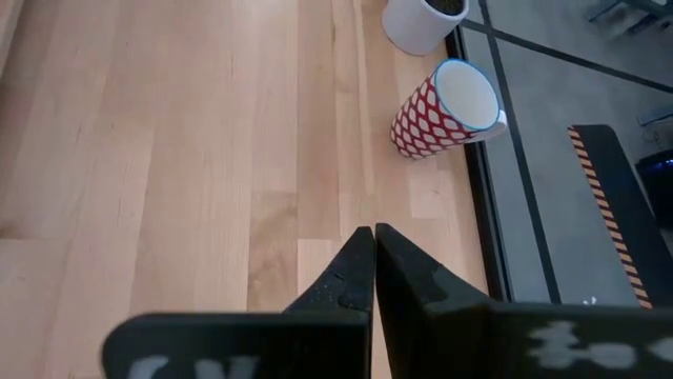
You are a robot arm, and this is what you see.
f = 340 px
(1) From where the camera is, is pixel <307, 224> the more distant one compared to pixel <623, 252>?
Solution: No
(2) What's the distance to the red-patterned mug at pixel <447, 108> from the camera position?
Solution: 338 mm
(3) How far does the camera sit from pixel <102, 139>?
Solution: 299 mm
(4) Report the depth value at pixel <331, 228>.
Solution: 358 mm
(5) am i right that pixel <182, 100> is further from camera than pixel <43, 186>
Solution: Yes
